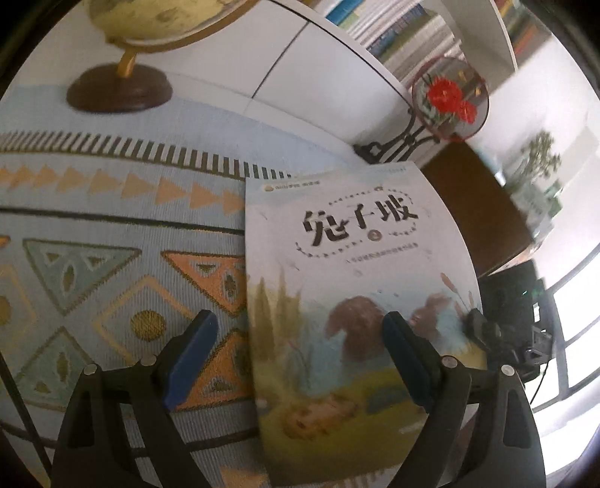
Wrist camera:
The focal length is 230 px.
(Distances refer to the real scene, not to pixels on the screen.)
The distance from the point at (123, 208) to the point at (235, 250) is 0.08 m.
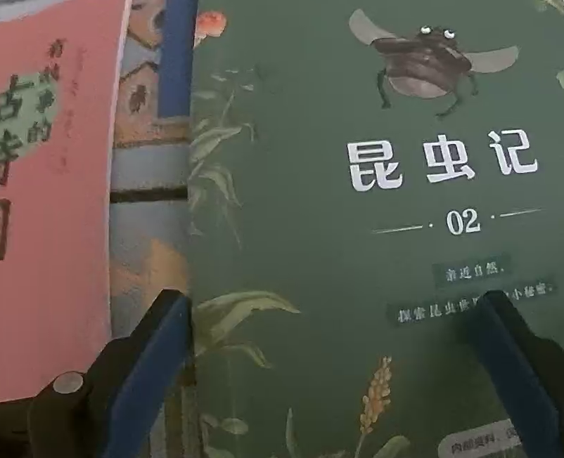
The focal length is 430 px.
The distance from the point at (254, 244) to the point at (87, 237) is 0.06 m.
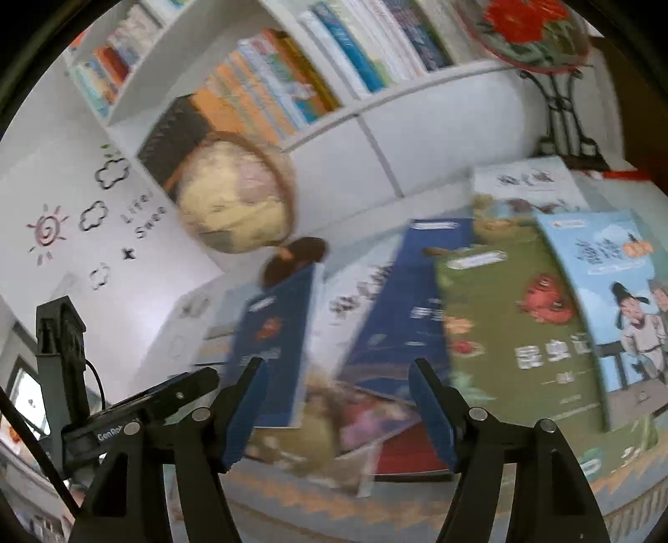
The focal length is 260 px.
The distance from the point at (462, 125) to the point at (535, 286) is 0.31 m.
